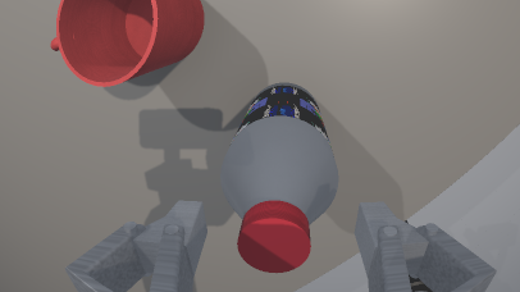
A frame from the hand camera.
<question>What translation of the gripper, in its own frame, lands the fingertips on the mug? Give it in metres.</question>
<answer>left by 0.151 / up by 0.077 / forward by 0.183</answer>
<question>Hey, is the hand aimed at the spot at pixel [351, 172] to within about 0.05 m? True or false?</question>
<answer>false</answer>
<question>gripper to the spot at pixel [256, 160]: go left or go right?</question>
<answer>left</answer>
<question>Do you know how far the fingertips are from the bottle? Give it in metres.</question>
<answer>0.029</answer>
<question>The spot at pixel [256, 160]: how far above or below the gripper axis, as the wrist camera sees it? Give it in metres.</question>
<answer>up by 0.005</answer>
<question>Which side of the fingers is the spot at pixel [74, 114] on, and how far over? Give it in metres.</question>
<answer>left by 0.237</answer>
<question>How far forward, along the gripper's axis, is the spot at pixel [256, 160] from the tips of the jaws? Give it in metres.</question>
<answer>0.040</answer>
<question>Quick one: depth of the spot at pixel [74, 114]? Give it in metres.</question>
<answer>0.290</answer>
